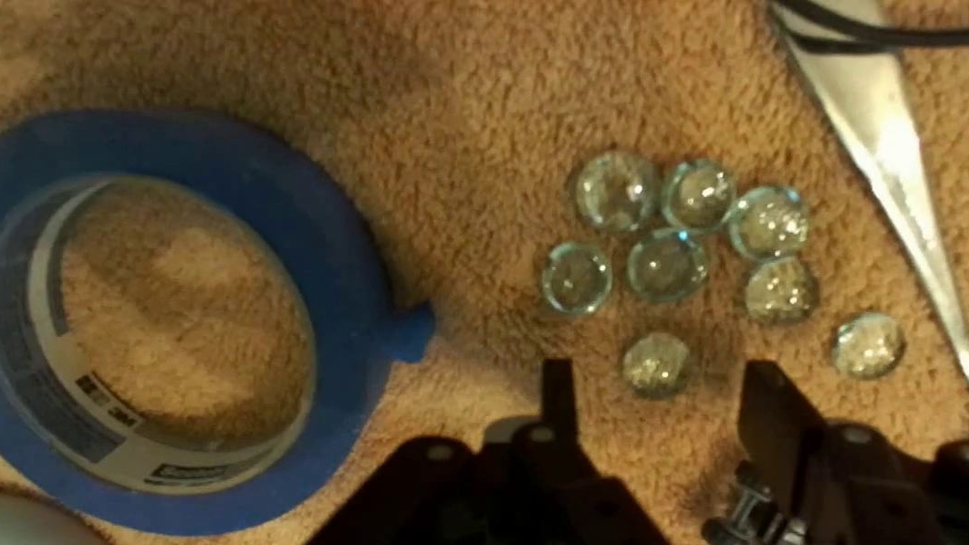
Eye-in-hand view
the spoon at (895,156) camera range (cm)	15.9
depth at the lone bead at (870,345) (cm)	17.7
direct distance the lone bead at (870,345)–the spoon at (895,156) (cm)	4.9
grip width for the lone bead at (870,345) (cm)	1.8
